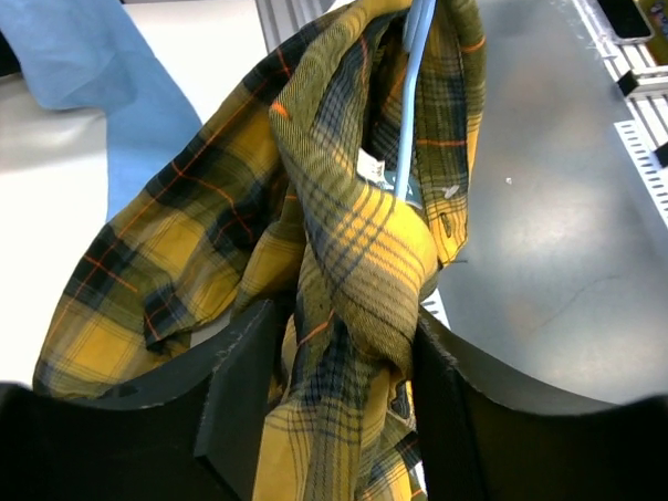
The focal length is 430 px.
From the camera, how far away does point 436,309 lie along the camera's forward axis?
1.582 ft

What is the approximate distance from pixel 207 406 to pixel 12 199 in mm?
512

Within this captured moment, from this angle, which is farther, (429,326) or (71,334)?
(71,334)

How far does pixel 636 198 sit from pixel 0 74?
787 mm

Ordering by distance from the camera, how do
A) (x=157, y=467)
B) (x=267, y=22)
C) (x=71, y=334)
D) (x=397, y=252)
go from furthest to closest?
(x=267, y=22), (x=71, y=334), (x=397, y=252), (x=157, y=467)

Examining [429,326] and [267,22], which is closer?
[429,326]

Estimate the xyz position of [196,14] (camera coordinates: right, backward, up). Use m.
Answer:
(-0.191, -0.596, 0.326)

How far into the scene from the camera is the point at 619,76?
2.156ft

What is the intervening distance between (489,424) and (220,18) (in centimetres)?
66.6

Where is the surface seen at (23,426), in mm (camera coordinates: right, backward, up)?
(-28, -39, -16)

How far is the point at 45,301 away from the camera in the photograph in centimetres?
43.1

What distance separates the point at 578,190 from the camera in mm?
569

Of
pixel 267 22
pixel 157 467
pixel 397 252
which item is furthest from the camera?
pixel 267 22

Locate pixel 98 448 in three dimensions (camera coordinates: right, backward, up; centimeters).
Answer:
(-2.8, -5.0, -2.3)

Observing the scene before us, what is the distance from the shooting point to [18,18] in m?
0.359

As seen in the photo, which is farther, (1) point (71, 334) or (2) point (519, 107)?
(2) point (519, 107)

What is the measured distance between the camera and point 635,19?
700mm

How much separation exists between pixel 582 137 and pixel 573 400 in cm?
64.6

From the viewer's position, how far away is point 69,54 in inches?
15.79

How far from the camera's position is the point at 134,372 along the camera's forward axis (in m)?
0.396

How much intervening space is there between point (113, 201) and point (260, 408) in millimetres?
430

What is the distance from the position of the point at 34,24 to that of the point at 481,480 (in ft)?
1.544

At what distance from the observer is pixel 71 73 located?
1.374 feet
